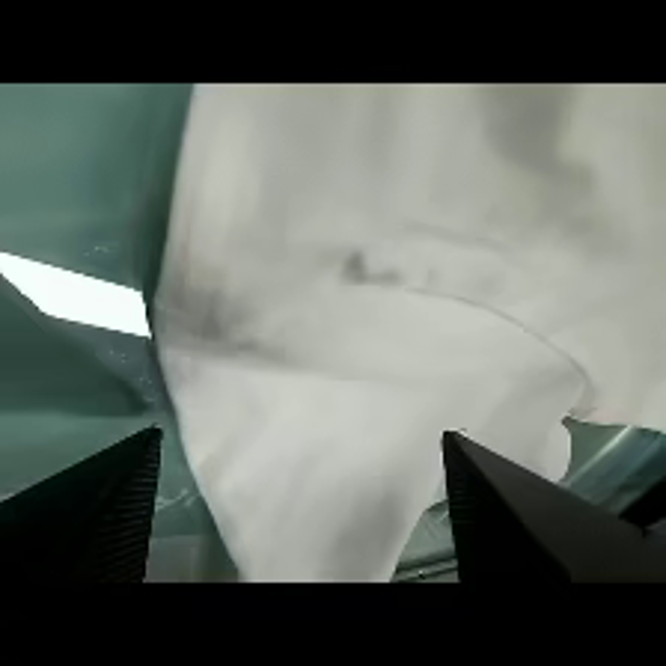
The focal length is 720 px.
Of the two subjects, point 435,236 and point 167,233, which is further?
point 435,236

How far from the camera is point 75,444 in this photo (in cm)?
18.2

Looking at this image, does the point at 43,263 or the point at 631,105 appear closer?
the point at 43,263

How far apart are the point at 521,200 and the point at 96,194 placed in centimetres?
13.1

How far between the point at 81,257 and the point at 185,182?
0.03m

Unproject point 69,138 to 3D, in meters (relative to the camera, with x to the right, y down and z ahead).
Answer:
(-0.042, -0.036, 0.124)

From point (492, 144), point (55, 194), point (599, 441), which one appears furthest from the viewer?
point (599, 441)

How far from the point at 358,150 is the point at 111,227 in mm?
58

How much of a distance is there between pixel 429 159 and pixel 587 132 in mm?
61

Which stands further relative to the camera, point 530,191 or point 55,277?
point 530,191

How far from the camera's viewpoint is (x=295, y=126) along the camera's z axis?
148 millimetres

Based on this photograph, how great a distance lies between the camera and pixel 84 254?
0.466 feet

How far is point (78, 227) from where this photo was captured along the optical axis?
0.449 ft

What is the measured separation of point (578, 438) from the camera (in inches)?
16.98

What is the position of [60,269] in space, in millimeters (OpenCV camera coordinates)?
(-49, -15, 142)

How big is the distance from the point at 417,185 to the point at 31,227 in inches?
3.75

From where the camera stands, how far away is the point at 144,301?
0.524ft

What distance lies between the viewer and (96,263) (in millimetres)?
145

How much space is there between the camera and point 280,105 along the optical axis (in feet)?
0.47

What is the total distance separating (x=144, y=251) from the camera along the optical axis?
0.15m

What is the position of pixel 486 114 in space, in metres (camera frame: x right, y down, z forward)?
(0.044, -0.057, 0.177)

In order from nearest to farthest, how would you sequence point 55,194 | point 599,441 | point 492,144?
point 55,194, point 492,144, point 599,441

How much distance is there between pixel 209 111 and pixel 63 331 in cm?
5.7
